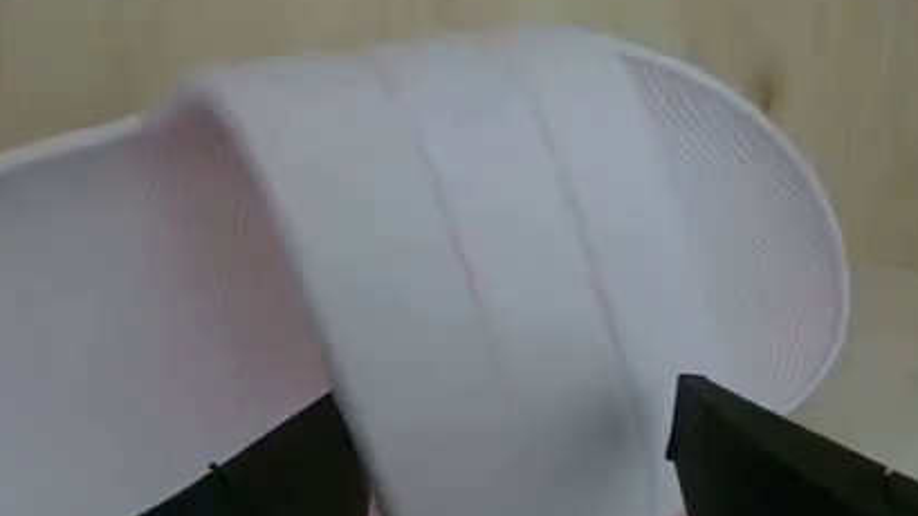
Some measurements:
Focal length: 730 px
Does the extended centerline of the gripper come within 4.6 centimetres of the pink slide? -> Yep
